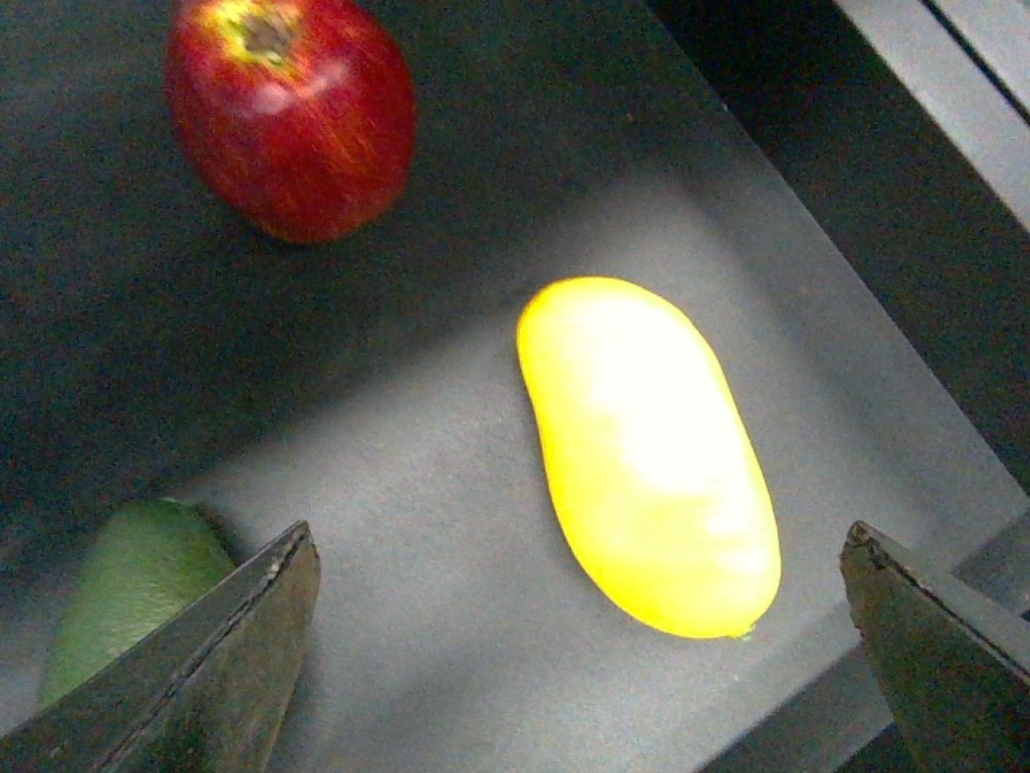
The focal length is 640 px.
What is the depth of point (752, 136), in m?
0.255
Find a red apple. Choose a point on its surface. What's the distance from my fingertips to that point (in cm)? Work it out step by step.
Where the fingertips would meet: at (566, 538), depth ≈ 10.0 cm
Red apple: at (292, 92), depth ≈ 16.6 cm
Ahead = object depth − fingertip depth = 16.6 − 10.0 = 6.6 cm
Right of the fingertips ≈ -6.6 cm
Down from the fingertips ≈ -10.1 cm
Distance = √(ahead² + right² + down²) = √(6.6² + (-6.6)² + (-10.1)²) = 13.8 cm
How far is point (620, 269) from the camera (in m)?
0.241
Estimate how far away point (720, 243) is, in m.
0.247
